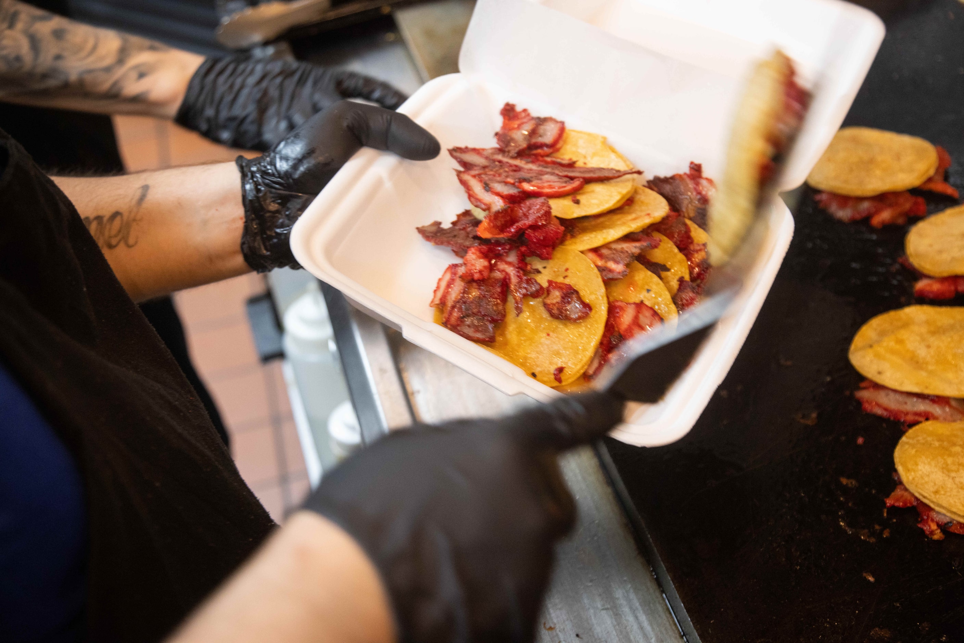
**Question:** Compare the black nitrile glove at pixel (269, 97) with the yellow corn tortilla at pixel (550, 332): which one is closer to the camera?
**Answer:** The yellow corn tortilla.

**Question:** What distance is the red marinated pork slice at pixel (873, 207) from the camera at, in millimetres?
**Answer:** It's roughly 485 mm from the lens.

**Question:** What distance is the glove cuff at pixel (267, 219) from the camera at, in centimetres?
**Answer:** The camera is 42.9 cm from the glove cuff at pixel (267, 219).

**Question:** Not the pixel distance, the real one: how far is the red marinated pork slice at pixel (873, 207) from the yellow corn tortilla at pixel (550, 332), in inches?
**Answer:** I get 11.4 in.

